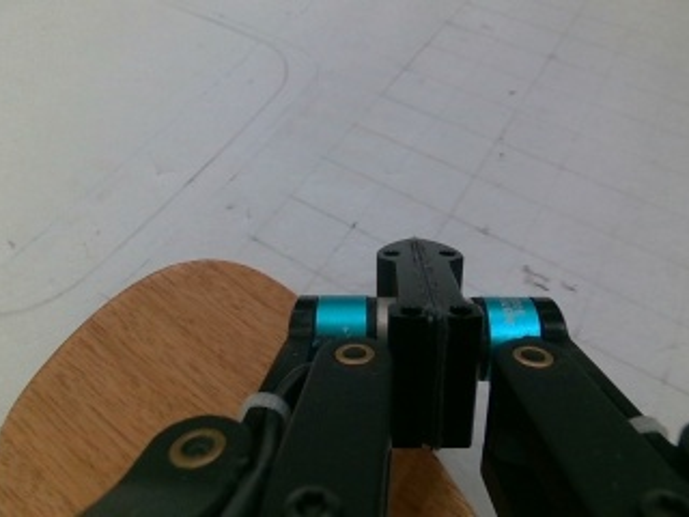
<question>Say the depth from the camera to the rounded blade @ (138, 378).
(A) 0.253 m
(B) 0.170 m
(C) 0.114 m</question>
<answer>C</answer>
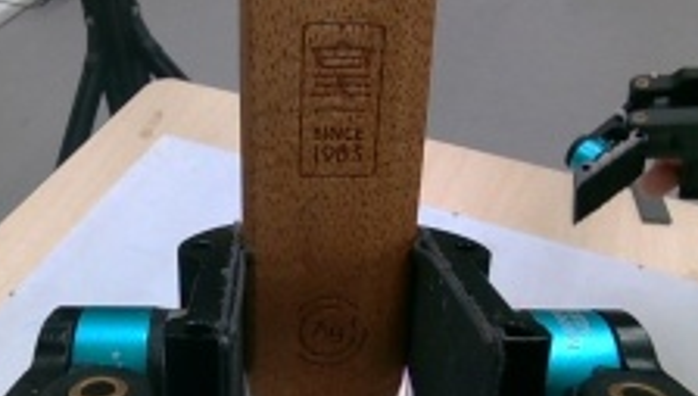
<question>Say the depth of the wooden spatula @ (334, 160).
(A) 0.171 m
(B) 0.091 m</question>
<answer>B</answer>
